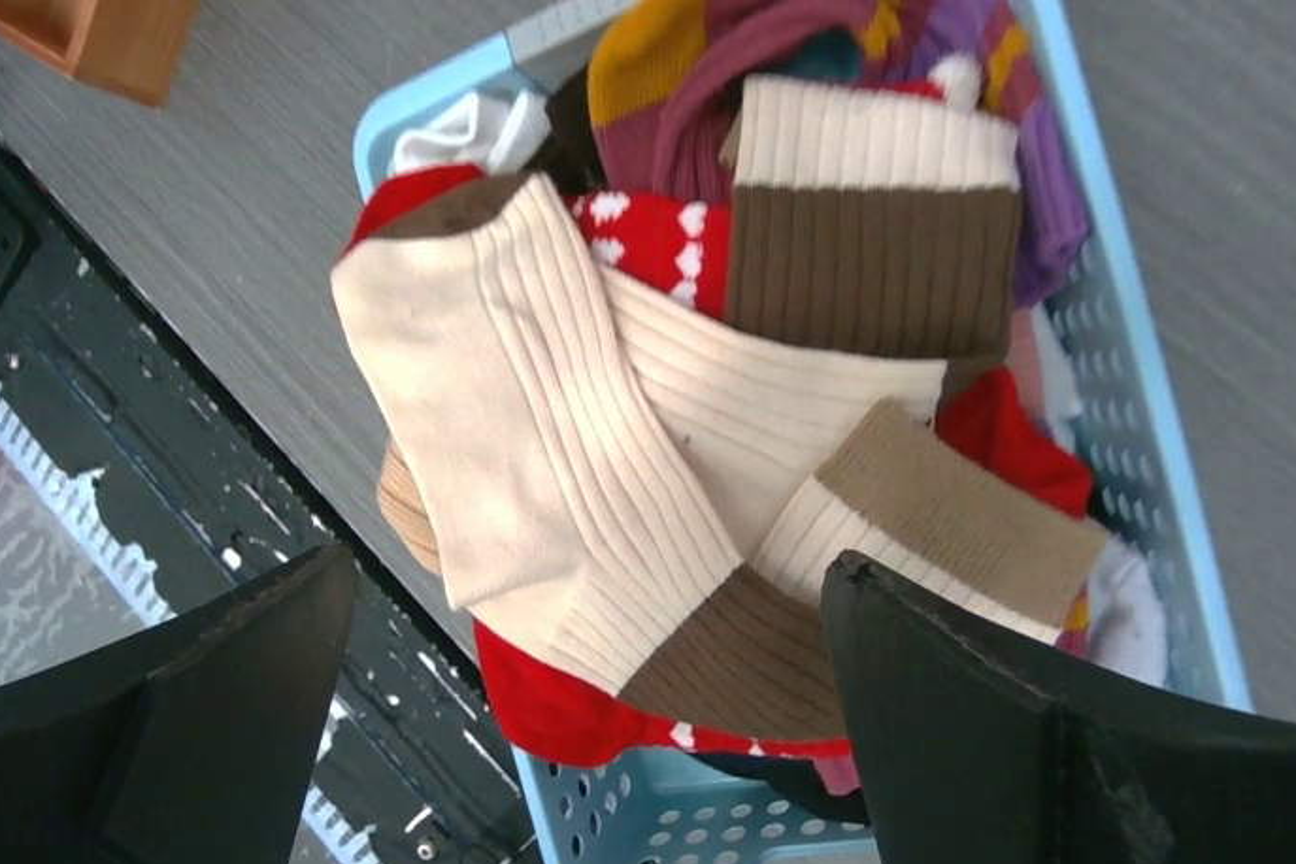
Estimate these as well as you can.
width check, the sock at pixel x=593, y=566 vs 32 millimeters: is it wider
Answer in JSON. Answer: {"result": true}
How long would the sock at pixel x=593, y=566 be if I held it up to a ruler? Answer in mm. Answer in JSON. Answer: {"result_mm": 182}
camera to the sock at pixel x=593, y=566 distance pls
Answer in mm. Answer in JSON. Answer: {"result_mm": 234}
